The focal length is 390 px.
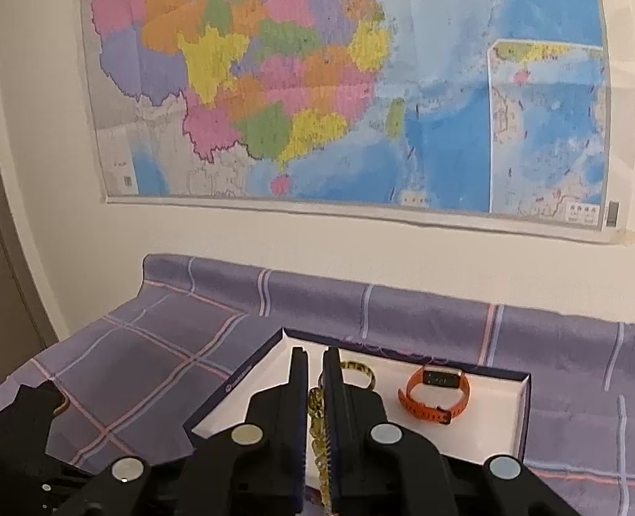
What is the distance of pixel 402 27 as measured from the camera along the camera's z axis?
0.36 m

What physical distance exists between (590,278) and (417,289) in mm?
225

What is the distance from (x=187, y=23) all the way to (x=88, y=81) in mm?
356

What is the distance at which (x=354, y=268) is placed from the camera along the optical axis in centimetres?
52.5

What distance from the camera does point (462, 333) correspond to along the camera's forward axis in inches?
17.48

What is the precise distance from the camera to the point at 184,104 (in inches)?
21.88

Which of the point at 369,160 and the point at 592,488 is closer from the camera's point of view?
the point at 592,488

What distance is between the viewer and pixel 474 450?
0.978ft

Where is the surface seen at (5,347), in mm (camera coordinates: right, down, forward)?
(-1270, 360, 1152)

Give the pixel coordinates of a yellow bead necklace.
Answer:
(319, 433)

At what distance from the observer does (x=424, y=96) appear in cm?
38.0

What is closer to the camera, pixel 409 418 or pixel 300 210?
pixel 409 418

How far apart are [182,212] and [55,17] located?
67.3 cm

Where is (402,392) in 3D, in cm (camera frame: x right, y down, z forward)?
(8.5, 13.4, 36.1)

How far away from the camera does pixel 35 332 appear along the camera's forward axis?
1.28 m

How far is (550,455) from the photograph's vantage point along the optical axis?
269mm

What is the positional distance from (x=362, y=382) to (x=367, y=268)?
16.5 centimetres
